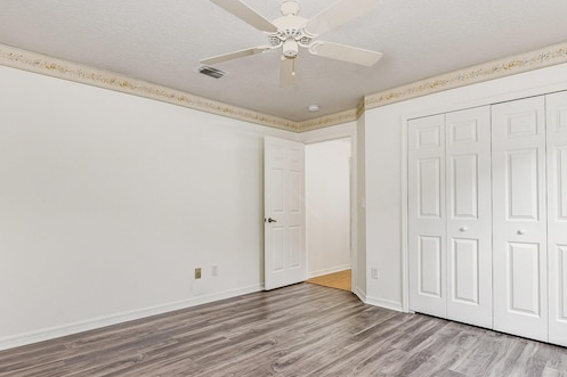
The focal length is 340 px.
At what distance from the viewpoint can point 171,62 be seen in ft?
9.84

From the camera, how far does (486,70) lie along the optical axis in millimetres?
3224

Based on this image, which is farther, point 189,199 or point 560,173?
point 189,199

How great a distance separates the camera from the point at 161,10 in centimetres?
221

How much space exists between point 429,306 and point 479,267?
0.65 metres

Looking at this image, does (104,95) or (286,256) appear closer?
(104,95)

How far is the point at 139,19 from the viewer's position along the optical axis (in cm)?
232

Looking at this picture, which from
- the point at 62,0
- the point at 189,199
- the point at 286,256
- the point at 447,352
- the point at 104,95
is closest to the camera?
the point at 62,0

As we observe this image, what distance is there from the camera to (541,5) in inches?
90.7

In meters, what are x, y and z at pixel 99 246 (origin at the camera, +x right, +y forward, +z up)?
(-1.76, 3.09, -0.56)

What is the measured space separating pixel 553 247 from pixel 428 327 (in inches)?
48.2

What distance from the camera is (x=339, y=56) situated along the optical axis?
2267mm

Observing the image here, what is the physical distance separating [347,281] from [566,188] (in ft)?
9.72

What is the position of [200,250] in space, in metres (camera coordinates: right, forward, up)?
(-0.99, 3.90, -0.74)

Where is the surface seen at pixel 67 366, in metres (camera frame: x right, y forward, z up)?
(-1.56, 2.29, -1.29)

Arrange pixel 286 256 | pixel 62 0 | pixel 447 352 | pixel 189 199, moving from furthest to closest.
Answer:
pixel 286 256
pixel 189 199
pixel 447 352
pixel 62 0

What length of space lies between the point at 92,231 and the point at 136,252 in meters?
0.48

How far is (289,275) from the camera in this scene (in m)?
4.78

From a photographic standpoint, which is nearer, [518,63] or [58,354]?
[58,354]

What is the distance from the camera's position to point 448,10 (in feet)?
7.66

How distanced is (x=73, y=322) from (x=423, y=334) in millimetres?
3142

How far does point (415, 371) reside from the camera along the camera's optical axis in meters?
2.32

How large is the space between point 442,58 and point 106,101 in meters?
3.13
